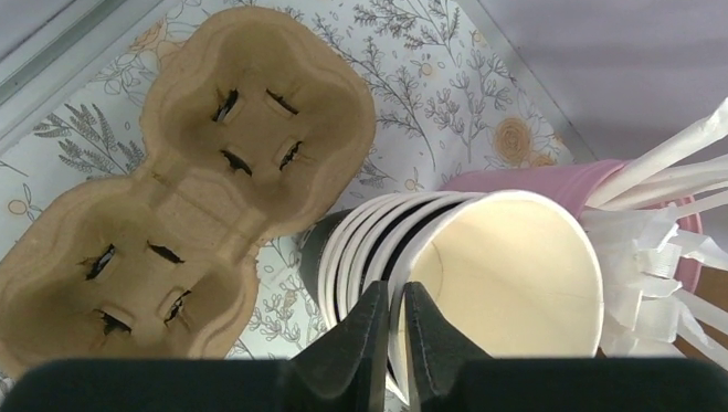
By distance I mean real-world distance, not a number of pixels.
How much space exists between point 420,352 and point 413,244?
6.0 centimetres

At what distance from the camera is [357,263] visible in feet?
0.608

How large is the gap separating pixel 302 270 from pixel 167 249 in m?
0.090

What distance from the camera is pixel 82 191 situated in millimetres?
227

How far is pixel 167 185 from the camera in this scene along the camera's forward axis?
9.47 inches

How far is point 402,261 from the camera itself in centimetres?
14.3

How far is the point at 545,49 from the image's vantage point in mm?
383

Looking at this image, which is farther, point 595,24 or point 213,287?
point 595,24

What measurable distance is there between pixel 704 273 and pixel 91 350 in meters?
0.368

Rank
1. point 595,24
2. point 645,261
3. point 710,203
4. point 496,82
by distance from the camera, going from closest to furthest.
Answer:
point 645,261
point 710,203
point 595,24
point 496,82

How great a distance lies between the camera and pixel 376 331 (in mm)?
100

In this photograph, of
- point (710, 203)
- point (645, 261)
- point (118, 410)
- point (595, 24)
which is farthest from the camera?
point (595, 24)

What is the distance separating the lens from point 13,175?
11.21 inches

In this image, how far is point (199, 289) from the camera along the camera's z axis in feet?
0.904

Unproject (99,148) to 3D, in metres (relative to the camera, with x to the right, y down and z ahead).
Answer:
(-0.157, -0.034, 0.298)

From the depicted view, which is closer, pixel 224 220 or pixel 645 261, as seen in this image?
pixel 645 261

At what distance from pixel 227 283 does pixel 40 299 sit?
8.3cm

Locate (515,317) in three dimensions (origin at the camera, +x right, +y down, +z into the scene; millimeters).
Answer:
(66, 48, 199)

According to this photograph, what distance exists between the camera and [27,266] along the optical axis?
219 millimetres

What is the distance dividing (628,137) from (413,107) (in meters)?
0.192

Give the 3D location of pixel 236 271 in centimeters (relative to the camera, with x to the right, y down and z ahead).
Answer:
(-6.5, 3.4, 25.3)

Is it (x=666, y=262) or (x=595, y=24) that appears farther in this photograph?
(x=595, y=24)

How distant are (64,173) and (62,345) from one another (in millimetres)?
108
